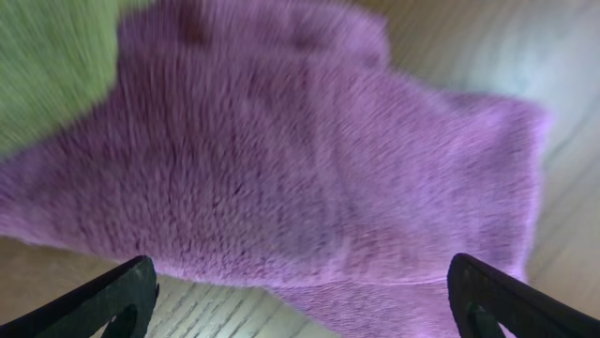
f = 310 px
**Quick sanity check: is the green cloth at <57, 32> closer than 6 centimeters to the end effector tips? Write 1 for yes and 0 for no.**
0

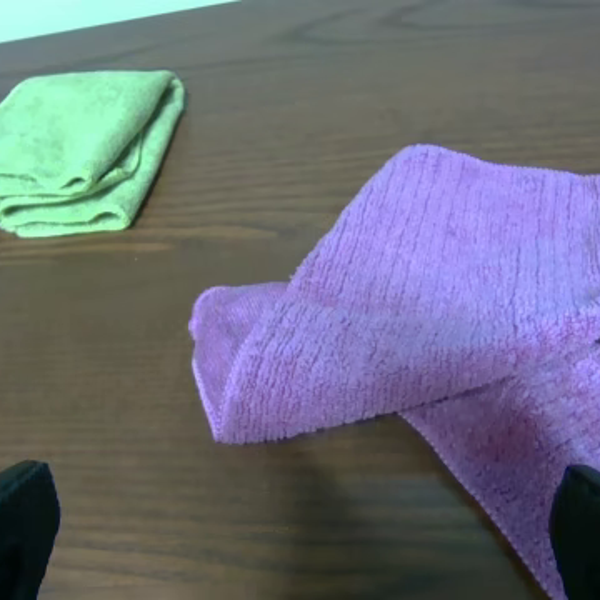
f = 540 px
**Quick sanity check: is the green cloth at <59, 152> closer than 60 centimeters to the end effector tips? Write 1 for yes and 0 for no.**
1

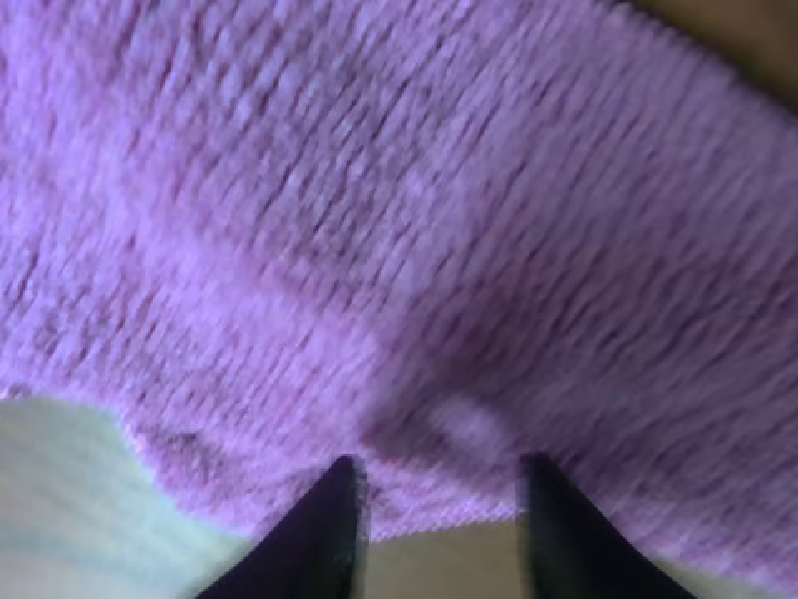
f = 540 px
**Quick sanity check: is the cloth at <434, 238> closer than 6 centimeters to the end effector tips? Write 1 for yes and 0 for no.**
1

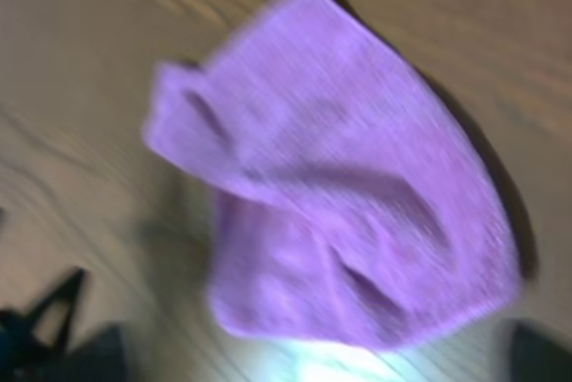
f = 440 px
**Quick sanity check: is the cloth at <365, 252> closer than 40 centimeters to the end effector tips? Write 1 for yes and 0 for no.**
1

